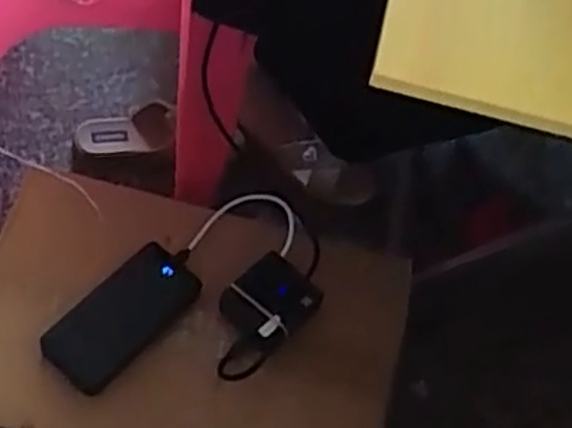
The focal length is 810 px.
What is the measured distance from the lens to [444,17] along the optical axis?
1.815 feet

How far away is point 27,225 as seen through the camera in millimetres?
803

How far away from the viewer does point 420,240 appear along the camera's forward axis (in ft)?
3.523

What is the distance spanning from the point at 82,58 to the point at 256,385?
637 millimetres

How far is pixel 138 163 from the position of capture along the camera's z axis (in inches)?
41.79

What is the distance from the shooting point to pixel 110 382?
29.27 inches

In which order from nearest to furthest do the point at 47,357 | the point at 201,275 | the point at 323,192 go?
the point at 47,357 < the point at 201,275 < the point at 323,192

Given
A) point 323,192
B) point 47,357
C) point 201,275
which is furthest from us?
point 323,192

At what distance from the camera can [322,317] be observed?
0.793 metres

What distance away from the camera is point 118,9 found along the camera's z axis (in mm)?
798

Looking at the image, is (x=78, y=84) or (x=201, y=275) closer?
(x=201, y=275)

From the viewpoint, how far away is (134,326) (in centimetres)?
77.5

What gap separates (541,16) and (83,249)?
1.516 feet

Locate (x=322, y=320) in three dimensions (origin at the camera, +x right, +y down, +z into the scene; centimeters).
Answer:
(3.5, 10.3, 79.3)

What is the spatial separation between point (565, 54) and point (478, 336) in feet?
1.548

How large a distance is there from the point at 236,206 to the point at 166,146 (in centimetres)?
23.3

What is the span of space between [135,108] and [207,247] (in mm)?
386

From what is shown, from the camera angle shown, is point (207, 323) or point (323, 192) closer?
point (207, 323)

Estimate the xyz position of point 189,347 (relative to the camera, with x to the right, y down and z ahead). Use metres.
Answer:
(-0.093, 0.128, 0.773)

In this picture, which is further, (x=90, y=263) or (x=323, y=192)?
(x=323, y=192)

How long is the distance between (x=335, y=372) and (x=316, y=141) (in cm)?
40.2

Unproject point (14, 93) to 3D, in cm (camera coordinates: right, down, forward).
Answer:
(-39.1, -17.5, 115.0)

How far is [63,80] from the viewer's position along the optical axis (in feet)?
3.835
